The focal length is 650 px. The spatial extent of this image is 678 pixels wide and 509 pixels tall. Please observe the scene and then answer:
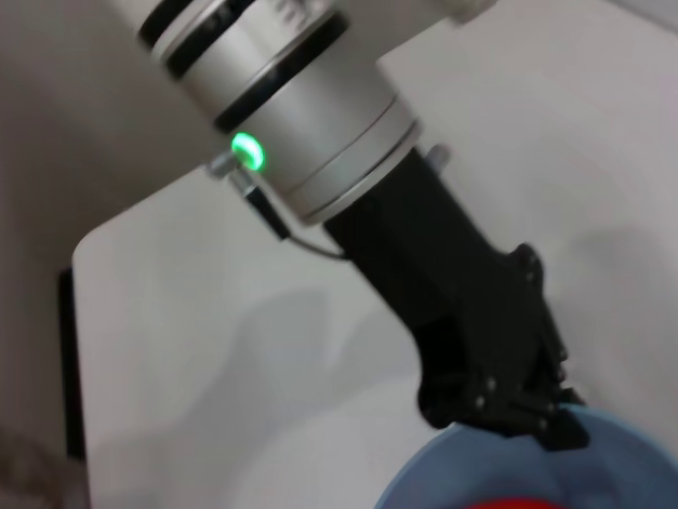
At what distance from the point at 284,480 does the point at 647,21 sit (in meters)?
0.48

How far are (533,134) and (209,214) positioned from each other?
31.1cm

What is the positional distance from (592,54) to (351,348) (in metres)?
0.33

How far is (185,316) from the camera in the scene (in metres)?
0.56

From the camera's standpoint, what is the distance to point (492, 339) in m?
0.26

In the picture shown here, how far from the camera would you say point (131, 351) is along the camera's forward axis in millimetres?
560

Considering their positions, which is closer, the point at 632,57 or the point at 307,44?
the point at 307,44

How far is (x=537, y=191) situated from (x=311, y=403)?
8.95 inches

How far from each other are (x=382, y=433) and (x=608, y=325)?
0.501ft

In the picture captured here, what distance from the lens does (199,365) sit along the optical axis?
0.52m

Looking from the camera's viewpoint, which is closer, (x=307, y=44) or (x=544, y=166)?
(x=307, y=44)

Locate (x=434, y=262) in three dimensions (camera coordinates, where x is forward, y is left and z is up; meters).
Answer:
(0.249, -0.036, -0.003)

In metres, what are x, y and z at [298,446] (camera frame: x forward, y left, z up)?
(0.429, 0.026, -0.126)

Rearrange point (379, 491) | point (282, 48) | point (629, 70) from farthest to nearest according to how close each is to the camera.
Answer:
point (629, 70) → point (379, 491) → point (282, 48)

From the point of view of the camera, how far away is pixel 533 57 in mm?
596

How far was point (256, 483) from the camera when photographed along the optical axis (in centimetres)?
42.5

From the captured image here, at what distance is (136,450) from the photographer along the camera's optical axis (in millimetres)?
487

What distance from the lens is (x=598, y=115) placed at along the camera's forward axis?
20.29 inches

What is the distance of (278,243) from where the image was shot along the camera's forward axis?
0.57m

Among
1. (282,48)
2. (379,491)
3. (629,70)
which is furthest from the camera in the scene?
(629,70)

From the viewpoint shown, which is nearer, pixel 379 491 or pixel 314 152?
pixel 314 152

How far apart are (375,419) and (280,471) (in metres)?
0.07

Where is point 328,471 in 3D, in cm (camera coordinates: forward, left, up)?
(40.9, 0.7, -13.5)
